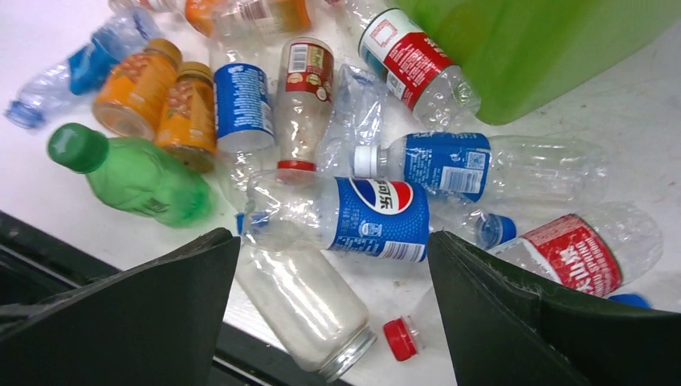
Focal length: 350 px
**How far is the green bottle @ <140, 180> from the end of the gripper fingers? Report lengths in cm.**
19.2 centimeters

**Which side of the fingers is the jar @ <185, 133> on, and how far over? Report lengths in cm.**
left by 14.2 centimeters

**Please say distance from gripper finger tip until the lid @ <76, 144>. Report lengths in cm.**
18.9 centimeters

**Approach-axis distance from fingertips to the jar @ <185, 133>, please. Report lengths in cm.**
17.6 centimeters

